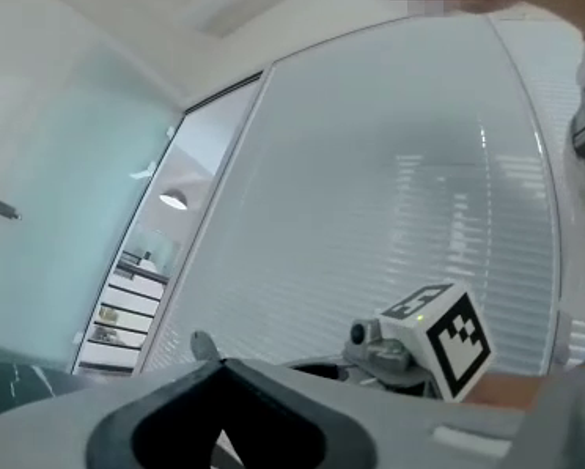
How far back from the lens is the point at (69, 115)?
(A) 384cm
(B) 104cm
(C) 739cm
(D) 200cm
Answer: (B)
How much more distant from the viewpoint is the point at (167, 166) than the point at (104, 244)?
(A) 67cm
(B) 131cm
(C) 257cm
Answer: (A)
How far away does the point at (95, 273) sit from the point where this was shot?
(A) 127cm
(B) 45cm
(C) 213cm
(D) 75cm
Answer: (A)
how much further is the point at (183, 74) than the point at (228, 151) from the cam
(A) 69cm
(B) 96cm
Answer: (A)
